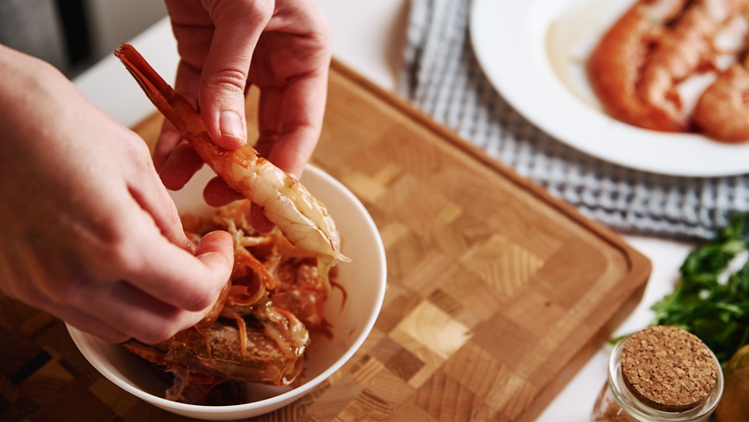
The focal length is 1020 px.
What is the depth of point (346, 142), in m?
0.69
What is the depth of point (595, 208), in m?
0.72
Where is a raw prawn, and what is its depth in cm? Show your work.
Pixel: (245, 169)
Opposite edges: (115, 52), (348, 259)
Span in pixels = sqrt((348 - 115)**2 + (259 - 52)**2) = 312 px
Real span ~ 16.1 cm
Depth = focal length * real span / span in pixels = 1020 * 16.1 / 312 = 52.6 cm
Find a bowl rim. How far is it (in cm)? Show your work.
Pixel: (290, 393)
Opposite edges: (139, 397), (386, 265)
Span in pixels = sqrt((386 - 139)**2 + (397 - 265)**2) = 280 px
Real span ~ 13.6 cm
Depth = focal length * real span / span in pixels = 1020 * 13.6 / 280 = 49.5 cm
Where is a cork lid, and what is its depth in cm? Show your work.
Pixel: (668, 368)
Opposite edges: (622, 350), (714, 386)
Span in pixels = sqrt((714 - 622)**2 + (386 - 350)**2) = 99 px
Real span ~ 4.9 cm
Depth = focal length * real span / span in pixels = 1020 * 4.9 / 99 = 50.5 cm
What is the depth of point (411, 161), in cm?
67.7
